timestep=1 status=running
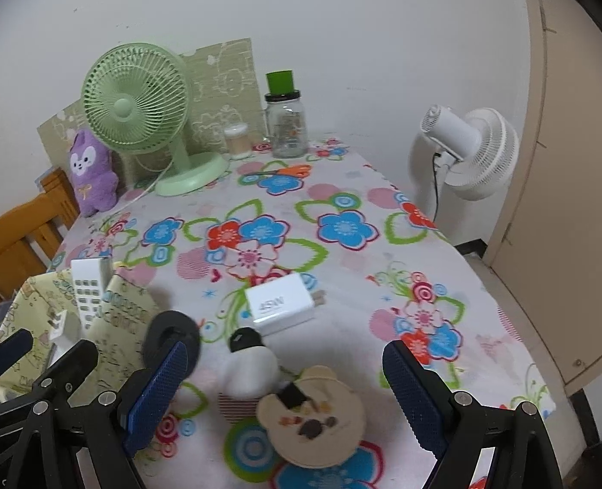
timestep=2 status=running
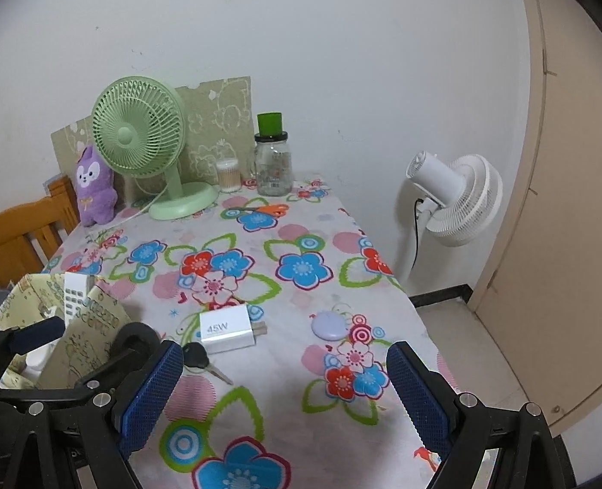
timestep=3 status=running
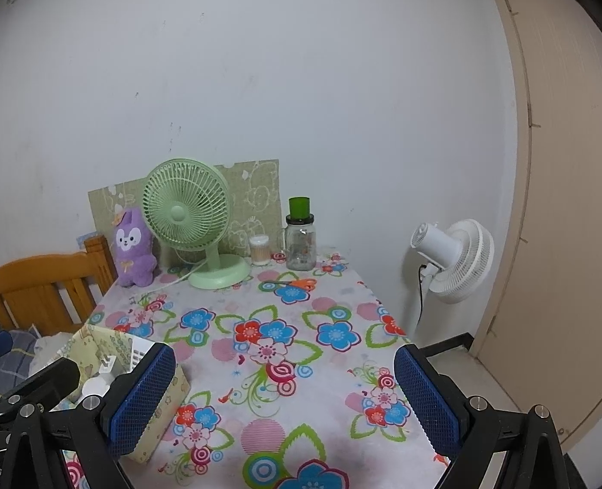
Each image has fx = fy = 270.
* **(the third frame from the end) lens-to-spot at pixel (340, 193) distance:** 0.412 metres
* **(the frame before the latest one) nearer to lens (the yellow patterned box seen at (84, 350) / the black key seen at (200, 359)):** the yellow patterned box
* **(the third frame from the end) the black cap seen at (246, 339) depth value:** 0.230 metres
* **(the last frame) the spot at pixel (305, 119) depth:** 0.686 metres
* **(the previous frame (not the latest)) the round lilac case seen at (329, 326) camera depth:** 0.285 metres
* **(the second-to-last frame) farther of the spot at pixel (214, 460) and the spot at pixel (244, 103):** the spot at pixel (244, 103)
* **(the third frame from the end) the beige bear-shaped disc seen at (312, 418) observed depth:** 0.160 metres
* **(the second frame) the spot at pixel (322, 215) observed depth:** 0.509 metres
